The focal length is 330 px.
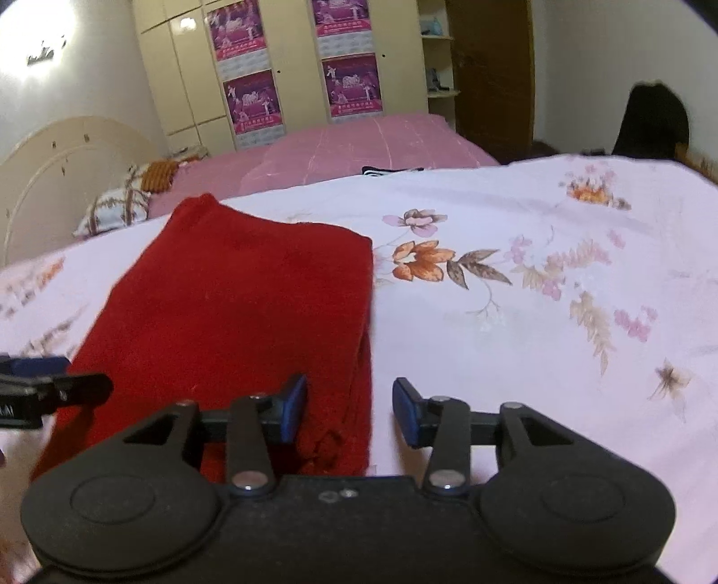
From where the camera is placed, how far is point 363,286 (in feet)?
0.617

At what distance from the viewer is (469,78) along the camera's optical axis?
2382mm

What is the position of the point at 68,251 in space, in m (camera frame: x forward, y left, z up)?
(0.474, 0.559, 0.112)

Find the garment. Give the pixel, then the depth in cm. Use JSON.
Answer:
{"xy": [242, 297], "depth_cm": 18.3}

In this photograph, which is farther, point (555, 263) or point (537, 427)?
point (555, 263)

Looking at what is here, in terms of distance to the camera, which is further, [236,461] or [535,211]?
[535,211]

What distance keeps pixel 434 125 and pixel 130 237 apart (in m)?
1.571

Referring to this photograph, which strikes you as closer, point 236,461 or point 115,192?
point 236,461

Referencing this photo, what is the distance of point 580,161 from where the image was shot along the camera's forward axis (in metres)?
0.374

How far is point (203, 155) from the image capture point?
2.297 meters

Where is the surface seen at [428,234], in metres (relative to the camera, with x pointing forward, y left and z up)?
(0.307, -0.071, 0.070)

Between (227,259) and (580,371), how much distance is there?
242 mm

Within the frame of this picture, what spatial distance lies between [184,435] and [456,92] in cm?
311.1

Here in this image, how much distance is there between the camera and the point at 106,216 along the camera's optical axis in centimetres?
116.4

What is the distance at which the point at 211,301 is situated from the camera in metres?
0.182

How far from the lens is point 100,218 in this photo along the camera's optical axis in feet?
3.778

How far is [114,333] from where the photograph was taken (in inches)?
6.55

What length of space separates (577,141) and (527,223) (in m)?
2.895
